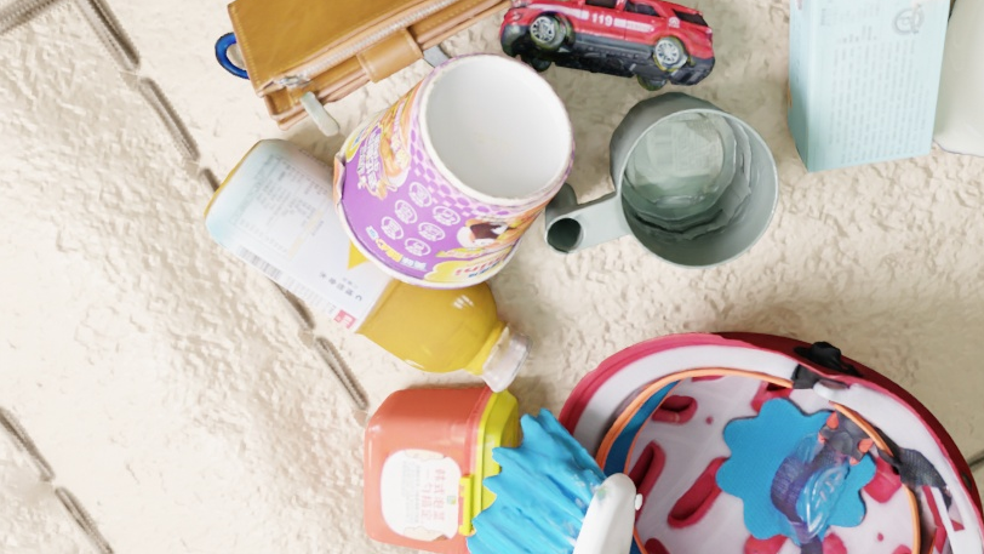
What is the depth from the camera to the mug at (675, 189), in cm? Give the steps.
Edge pixels: (546, 205), (777, 205)
Real span across the line of sight: about 12.7 cm
Span in pixels = 777 - 546 = 231 px
Focal length: about 1110 px
Distance from the camera = focal length * real span / span in pixels = 1110 * 12.7 / 231 = 61.0 cm
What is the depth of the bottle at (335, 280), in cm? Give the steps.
Edge pixels: (225, 177), (519, 371)
Real span across the line of sight: about 19.6 cm
Span in pixels = sqrt((519 - 225)^2 + (371 - 177)^2) = 352 px
Distance from the camera = focal length * real span / span in pixels = 1110 * 19.6 / 352 = 61.8 cm
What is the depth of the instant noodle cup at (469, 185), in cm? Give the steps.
Edge pixels: (358, 252), (557, 94)
Real span across the line of sight: about 13.2 cm
Span in pixels = sqrt((557 - 358)^2 + (252 - 94)^2) = 254 px
Distance from the camera = focal length * real span / span in pixels = 1110 * 13.2 / 254 = 57.7 cm
